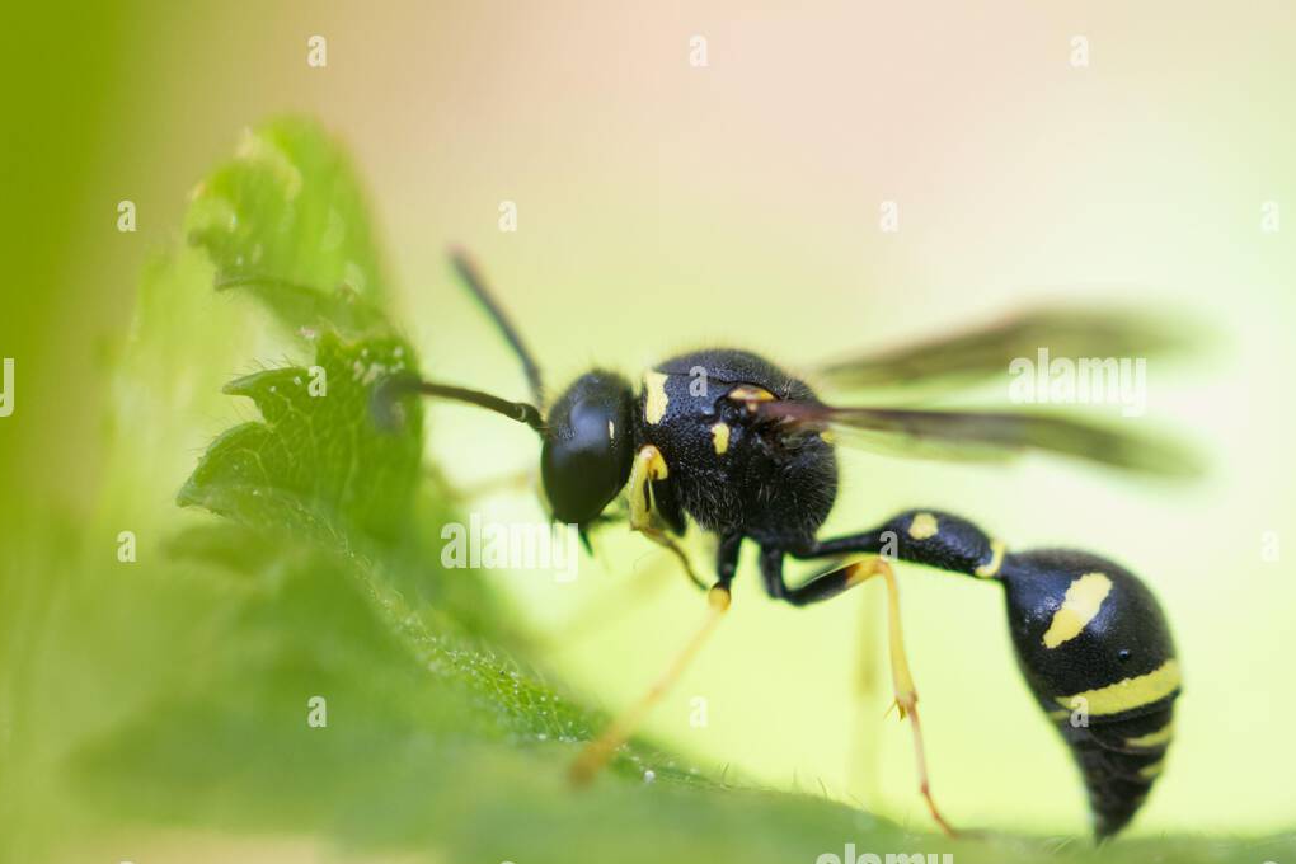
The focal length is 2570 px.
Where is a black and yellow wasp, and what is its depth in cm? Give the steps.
Position in the image: (784, 499)
Edges: (394, 380), (1174, 644)
Size in the image = sqrt((1174 - 394)**2 + (644 - 380)**2) = 823 px
True size ~ 1.2 cm
Distance from the camera = focal length * true size / size in the image = 2570 * 1.2 / 823 = 3.7 cm
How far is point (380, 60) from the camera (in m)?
0.05
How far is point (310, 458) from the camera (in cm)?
3.0
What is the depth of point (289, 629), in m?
0.03
